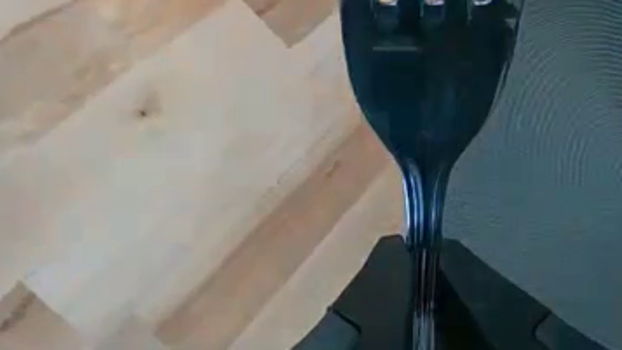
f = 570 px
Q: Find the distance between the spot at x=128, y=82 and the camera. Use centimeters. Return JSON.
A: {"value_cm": 29.7}
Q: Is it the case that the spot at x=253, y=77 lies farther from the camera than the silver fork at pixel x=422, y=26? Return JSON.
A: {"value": true}
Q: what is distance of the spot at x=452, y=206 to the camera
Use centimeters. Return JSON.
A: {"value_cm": 33.8}
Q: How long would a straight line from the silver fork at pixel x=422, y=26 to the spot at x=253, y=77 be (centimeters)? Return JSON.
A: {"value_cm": 23.2}
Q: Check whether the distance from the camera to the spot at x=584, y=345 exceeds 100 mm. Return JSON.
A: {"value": false}
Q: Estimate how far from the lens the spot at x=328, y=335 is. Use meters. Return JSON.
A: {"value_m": 0.067}
